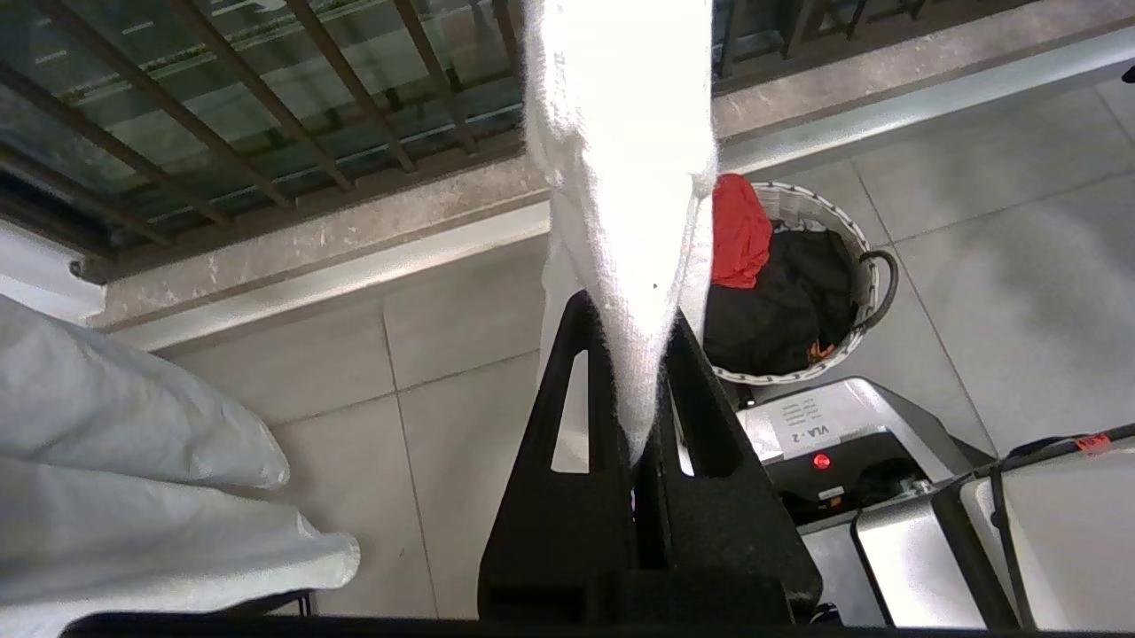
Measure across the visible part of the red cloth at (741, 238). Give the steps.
True span ≈ 18.9 cm
Edge pixels: (741, 289), (743, 176)
Span in pixels = sqrt((743 - 741)^2 + (289 - 176)^2) = 113 px
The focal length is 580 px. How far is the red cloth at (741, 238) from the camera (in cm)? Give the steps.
Depth = focal length * true span / span in pixels = 580 * 18.9 / 113 = 97.0 cm
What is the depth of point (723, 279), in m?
0.976
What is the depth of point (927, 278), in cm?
122.3
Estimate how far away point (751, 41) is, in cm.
108.2
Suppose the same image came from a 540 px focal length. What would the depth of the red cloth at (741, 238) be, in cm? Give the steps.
Depth = focal length * true span / span in pixels = 540 * 18.9 / 113 = 90.3 cm
